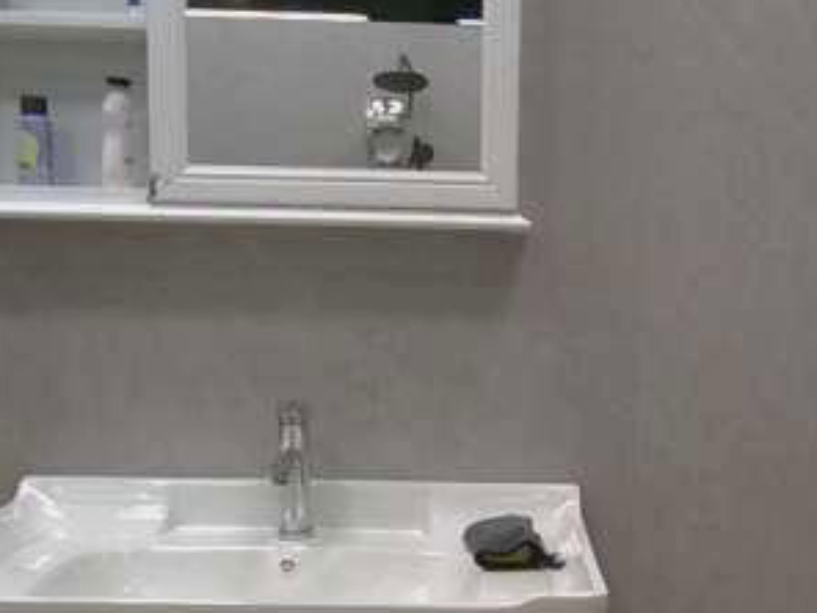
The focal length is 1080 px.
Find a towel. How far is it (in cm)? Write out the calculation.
Pixel: (503, 545)
Edges: (465, 542), (542, 542)
Span in pixels = 542 - 465 = 77 px
Real span ≈ 10.3 cm
Depth = focal length × real span / span in pixels = 1080 × 10.3 / 77 = 144.5 cm
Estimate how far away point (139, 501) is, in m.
1.523
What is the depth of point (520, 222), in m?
1.417
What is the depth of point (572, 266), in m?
1.543
